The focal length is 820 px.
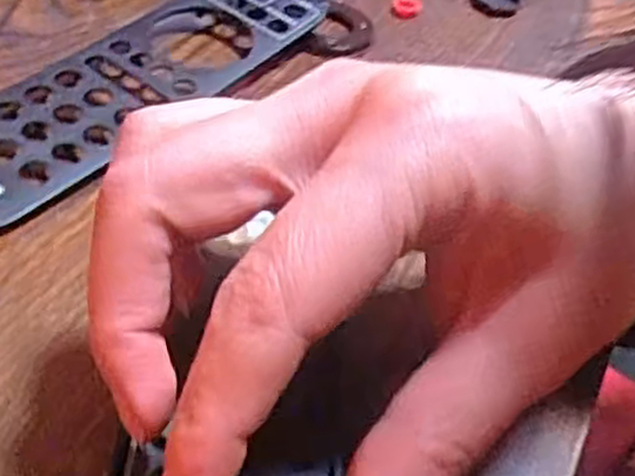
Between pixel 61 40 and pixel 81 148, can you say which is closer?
pixel 81 148

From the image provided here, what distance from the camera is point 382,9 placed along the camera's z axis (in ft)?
1.058

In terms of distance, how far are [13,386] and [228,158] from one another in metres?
0.078

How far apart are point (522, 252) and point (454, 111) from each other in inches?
1.18

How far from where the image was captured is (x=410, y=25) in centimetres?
31.9

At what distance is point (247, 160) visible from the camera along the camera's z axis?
0.140 metres

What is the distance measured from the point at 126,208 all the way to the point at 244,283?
26 millimetres

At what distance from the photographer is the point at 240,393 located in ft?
0.403

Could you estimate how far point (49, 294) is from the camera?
19.6 cm

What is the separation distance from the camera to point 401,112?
0.424 ft

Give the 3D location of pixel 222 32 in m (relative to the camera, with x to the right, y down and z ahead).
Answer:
(-0.034, -0.072, 0.293)

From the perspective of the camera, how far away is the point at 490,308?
0.147 meters

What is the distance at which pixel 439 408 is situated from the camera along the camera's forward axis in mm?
138

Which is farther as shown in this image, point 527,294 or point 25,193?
point 25,193

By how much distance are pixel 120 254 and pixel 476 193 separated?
5.8cm

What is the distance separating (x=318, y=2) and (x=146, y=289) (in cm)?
19.5

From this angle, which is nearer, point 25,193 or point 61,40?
point 25,193

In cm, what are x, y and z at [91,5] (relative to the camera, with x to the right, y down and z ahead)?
(-8.0, -8.2, 28.9)

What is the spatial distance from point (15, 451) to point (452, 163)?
106mm

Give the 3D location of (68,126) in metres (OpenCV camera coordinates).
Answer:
(-0.072, -0.033, 0.235)

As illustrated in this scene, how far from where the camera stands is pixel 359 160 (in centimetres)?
12.8

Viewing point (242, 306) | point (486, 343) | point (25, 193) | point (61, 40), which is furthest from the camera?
point (61, 40)

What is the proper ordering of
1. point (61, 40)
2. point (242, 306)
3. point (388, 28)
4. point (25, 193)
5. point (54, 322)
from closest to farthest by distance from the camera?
point (242, 306)
point (54, 322)
point (25, 193)
point (61, 40)
point (388, 28)
